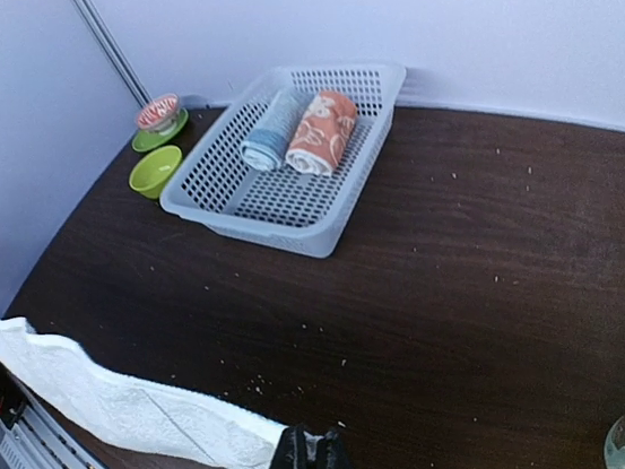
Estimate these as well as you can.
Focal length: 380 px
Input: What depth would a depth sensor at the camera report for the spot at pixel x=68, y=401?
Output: 17.5 centimetres
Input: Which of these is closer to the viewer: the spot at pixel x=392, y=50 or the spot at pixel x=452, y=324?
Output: The spot at pixel x=452, y=324
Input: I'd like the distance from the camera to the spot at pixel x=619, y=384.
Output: 28.4 centimetres
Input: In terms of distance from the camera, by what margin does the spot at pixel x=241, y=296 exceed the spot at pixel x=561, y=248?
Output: 8.9 centimetres
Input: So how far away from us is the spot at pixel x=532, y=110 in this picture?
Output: 55.4 centimetres
